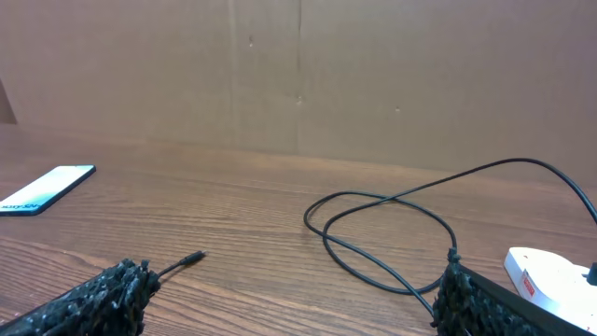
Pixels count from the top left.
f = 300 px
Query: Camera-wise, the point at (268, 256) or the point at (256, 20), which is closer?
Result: point at (268, 256)
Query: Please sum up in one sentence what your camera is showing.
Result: A black cable loops across a brown wood-grain surface in front of a plain brownish panel, with a flat pale-blue-topped item on the left, a white object on the right, and dark gripper fingers at the bottom.
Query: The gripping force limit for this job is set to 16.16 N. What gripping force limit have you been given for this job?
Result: Your gripping force limit is 16.16 N.
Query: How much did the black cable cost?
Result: Can't tell from the photo.
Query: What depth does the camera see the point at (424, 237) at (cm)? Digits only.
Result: 40.5
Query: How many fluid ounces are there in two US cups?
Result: Two US cups equal 16 US fluid ounces.
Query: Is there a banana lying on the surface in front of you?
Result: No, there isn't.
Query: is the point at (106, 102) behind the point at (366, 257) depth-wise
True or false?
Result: True
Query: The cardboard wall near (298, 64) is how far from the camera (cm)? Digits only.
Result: 59.1
